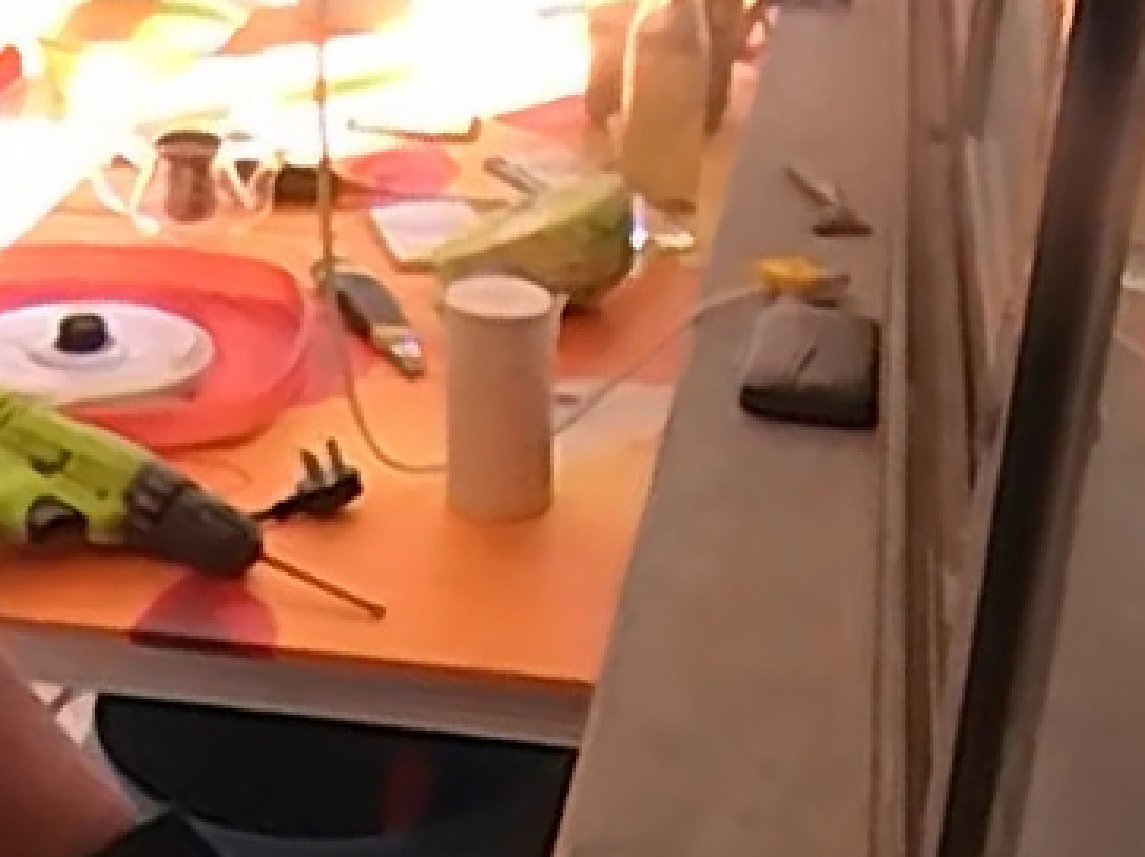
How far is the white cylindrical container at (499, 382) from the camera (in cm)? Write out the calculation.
Edges: (499, 273), (499, 523)
Physical size ≈ 14.1 cm
Size in pixels = 523 − 273 = 250 px
Focal length ≈ 1990 px
Depth = focal length × physical size ÷ size in pixels = 1990 × 14.1 ÷ 250 = 112.2 cm
